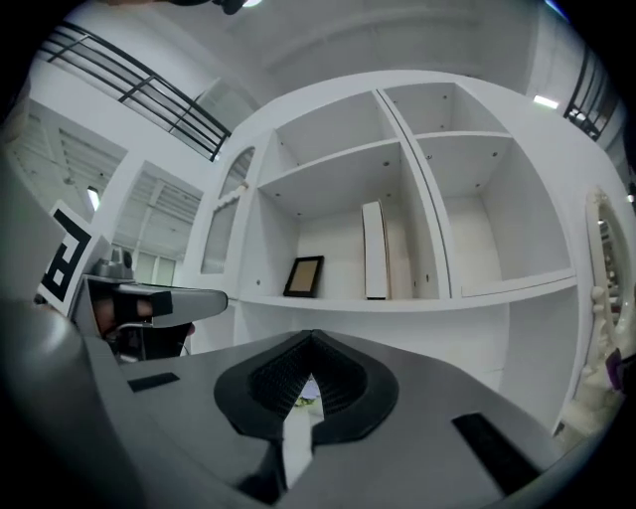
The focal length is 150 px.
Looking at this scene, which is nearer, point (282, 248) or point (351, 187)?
point (351, 187)

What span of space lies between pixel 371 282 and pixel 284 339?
0.747ft

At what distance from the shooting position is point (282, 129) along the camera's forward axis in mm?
481

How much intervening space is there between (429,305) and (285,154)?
668mm

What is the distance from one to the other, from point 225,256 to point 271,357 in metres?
0.398

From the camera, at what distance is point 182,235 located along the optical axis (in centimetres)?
236.5

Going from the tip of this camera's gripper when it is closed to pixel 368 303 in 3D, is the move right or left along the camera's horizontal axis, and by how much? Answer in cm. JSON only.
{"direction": "right", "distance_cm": 8.0}

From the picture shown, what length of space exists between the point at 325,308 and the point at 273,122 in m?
1.681

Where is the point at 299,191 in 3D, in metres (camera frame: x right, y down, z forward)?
(-0.053, -0.184, 0.419)

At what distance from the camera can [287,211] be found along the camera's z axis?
525 millimetres

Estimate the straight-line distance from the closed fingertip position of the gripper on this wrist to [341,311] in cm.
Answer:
36.1

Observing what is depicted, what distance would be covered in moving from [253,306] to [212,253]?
0.779ft

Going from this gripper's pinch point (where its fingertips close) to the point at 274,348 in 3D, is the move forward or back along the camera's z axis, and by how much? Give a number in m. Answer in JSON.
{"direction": "back", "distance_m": 0.028}

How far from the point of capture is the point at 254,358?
65mm

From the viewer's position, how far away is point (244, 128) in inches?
60.85

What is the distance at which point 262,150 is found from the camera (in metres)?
0.441

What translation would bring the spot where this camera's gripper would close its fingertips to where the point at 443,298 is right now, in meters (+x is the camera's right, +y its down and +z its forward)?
(0.173, 0.006, 0.053)

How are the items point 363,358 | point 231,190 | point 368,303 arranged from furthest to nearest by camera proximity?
point 231,190 → point 368,303 → point 363,358

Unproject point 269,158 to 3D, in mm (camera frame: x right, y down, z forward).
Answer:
(-165, -330, 454)

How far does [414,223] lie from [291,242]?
39.7cm

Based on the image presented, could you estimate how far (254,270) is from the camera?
37.7 cm

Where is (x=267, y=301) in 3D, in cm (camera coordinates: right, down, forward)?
(-10.1, 9.6, 28.8)

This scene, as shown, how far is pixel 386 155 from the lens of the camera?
280mm

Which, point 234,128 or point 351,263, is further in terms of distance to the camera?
point 234,128

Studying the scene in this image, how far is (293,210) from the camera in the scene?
52.1 cm

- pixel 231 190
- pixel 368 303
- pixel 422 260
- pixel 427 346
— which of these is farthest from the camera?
pixel 231 190
